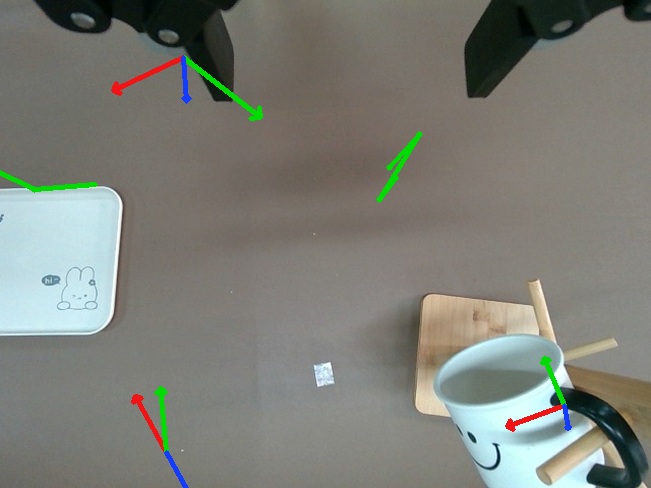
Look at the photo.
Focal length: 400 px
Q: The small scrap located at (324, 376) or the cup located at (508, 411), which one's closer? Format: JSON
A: {"answer": "cup"}
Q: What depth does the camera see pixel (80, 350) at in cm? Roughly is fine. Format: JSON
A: {"answer_cm": 56}
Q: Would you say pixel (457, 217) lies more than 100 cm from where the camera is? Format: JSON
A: {"answer": false}
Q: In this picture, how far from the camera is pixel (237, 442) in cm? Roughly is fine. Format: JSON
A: {"answer_cm": 53}
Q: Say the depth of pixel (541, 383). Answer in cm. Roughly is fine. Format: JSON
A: {"answer_cm": 25}
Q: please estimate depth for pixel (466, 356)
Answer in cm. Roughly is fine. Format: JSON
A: {"answer_cm": 35}
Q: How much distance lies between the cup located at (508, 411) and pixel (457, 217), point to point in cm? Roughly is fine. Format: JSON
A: {"answer_cm": 36}
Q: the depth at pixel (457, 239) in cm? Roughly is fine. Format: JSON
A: {"answer_cm": 57}
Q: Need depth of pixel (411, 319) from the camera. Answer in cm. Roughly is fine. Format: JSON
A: {"answer_cm": 56}
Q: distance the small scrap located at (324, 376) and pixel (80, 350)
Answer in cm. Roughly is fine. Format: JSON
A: {"answer_cm": 35}
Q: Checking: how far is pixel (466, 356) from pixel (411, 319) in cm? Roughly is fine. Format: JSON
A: {"answer_cm": 21}
